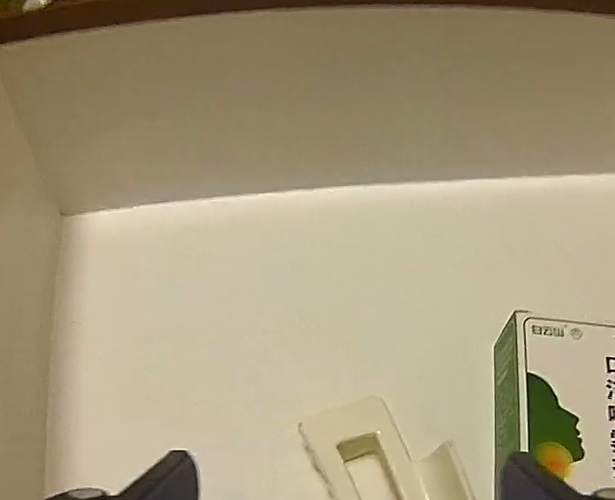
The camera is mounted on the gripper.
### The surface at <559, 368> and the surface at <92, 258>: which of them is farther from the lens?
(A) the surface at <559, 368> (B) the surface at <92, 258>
B

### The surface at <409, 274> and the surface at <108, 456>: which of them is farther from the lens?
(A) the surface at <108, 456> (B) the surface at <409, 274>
B

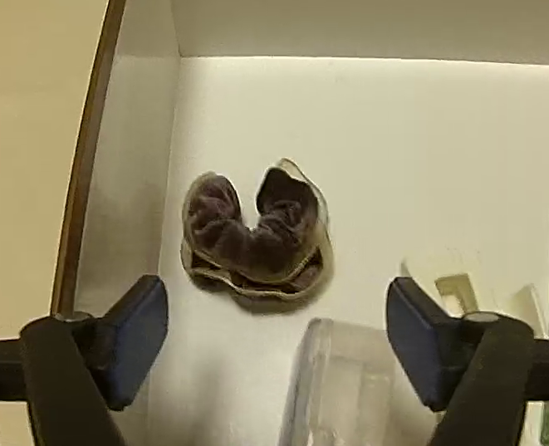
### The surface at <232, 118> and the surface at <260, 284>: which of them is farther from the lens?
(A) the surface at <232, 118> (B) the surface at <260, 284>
A

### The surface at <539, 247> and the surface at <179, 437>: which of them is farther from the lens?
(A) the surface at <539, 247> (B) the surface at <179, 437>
A

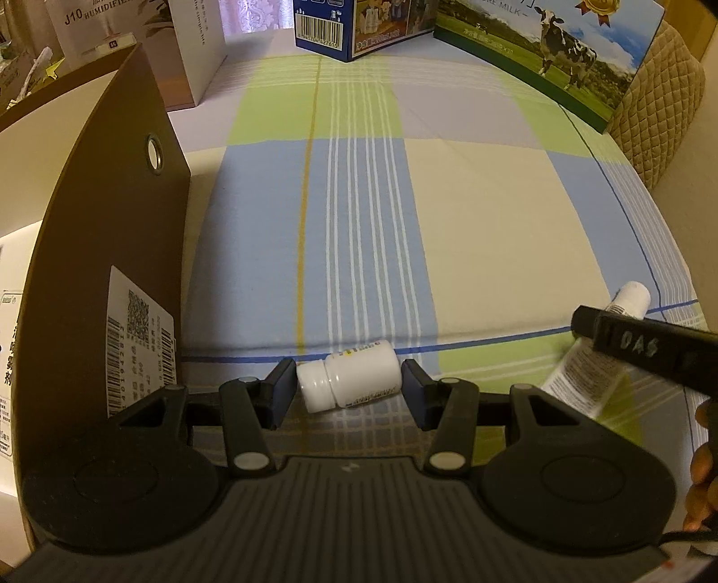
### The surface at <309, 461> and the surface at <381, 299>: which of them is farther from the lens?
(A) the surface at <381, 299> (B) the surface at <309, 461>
A

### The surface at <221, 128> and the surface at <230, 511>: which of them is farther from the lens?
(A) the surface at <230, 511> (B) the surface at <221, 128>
B

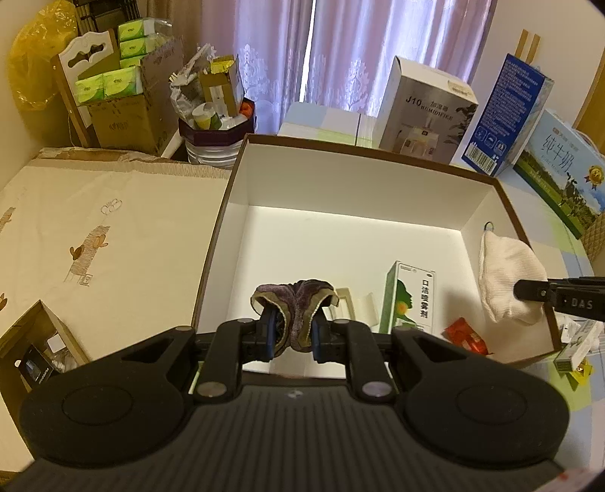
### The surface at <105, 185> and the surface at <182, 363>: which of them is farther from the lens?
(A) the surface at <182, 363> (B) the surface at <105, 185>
B

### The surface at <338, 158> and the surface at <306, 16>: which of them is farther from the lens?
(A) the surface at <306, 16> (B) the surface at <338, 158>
A

